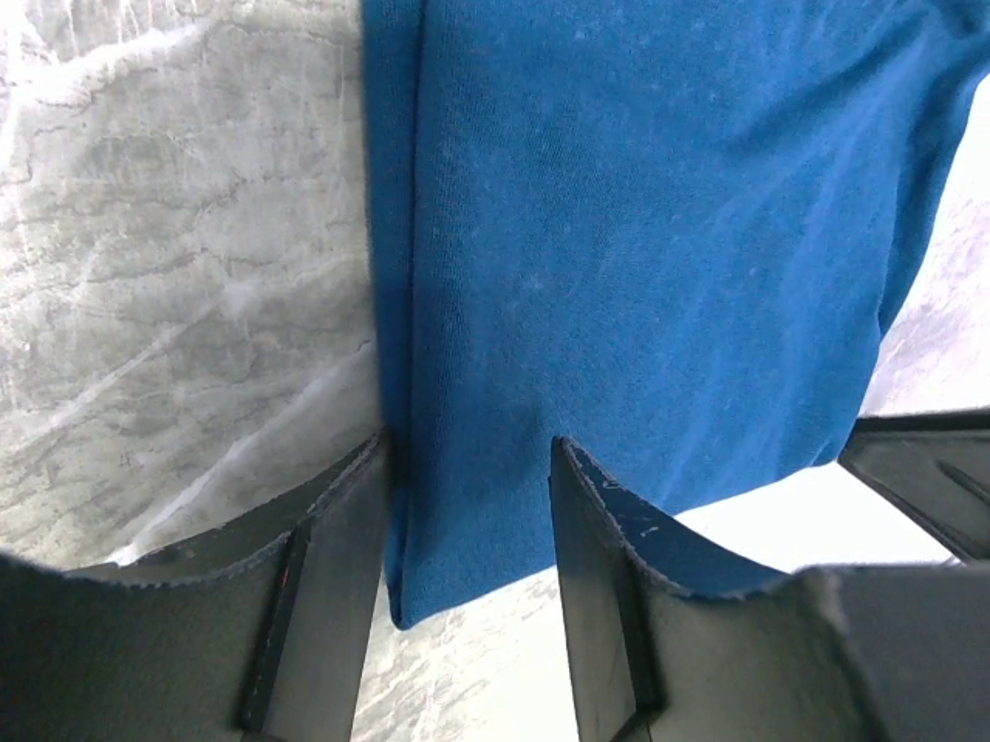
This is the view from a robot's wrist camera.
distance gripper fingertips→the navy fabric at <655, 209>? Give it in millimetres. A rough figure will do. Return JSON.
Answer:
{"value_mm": 79}
